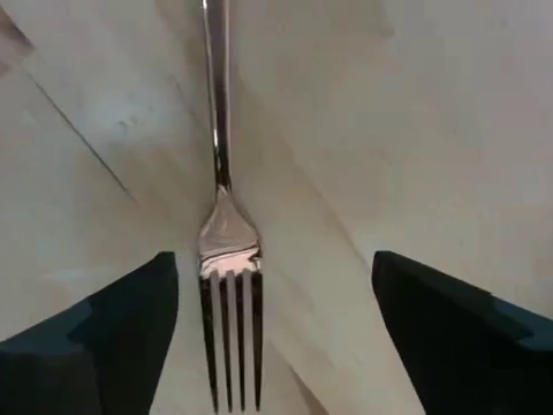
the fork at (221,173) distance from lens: 12 centimetres
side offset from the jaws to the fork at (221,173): 2 centimetres to the left
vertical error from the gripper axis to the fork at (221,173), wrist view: 2 centimetres up
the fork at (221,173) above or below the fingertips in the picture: above
